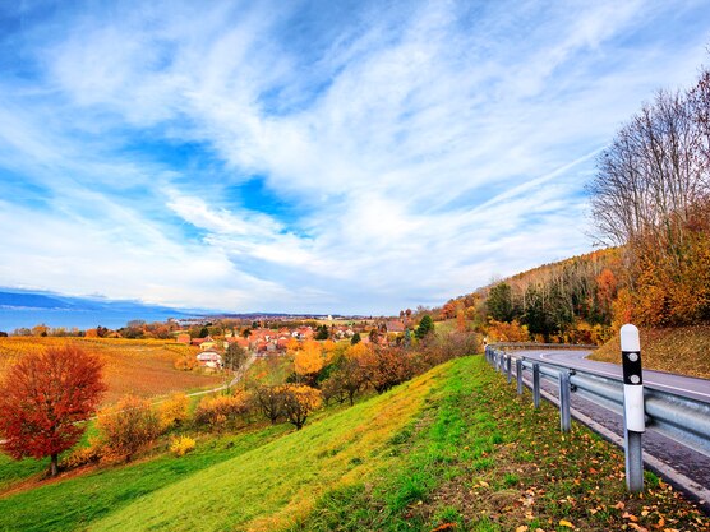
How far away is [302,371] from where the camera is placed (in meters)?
64.1

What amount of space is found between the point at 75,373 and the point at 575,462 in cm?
4313

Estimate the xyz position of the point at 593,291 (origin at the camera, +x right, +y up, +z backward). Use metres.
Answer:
(37.24, -4.03, -59.09)

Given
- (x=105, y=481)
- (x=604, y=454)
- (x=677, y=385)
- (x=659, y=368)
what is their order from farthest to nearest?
(x=105, y=481)
(x=659, y=368)
(x=677, y=385)
(x=604, y=454)

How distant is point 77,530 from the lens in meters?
18.6

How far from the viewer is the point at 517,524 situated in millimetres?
3905

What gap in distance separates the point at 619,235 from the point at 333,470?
3028 centimetres

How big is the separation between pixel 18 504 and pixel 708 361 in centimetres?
4023

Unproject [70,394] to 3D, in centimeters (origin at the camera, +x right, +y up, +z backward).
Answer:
(-2618, -1191, -3533)

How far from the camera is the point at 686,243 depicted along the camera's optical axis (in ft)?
73.3

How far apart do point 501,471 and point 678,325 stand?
22.6m

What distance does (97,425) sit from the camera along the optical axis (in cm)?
3769

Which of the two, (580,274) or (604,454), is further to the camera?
(580,274)

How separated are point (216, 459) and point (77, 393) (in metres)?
15.7

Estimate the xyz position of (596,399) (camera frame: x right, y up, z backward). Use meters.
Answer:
(3.40, -1.89, -5.30)

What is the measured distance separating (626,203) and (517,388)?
24.5 m

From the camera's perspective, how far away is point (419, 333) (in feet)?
242

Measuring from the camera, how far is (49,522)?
67.2 ft

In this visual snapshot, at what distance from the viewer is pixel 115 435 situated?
116 ft

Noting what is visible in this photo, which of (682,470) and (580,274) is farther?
(580,274)

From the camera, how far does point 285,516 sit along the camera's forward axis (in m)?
6.43

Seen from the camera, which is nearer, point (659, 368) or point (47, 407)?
point (659, 368)

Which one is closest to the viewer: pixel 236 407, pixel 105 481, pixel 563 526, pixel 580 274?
pixel 563 526
